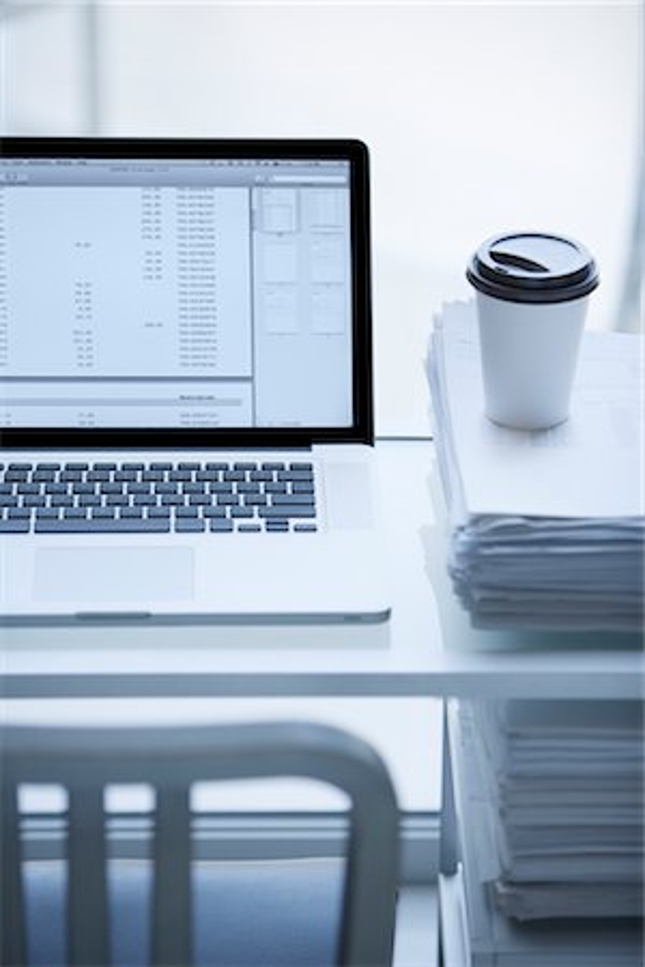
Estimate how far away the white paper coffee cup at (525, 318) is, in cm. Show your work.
Edges: (523, 231), (552, 428)
Actual span ≈ 13.7 cm
Apparent span = √((552 - 523)² + (428 - 231)²) = 199 px
Focal length ≈ 2680 px
Depth = focal length × actual span / apparent span = 2680 × 13.7 / 199 = 184.5 cm
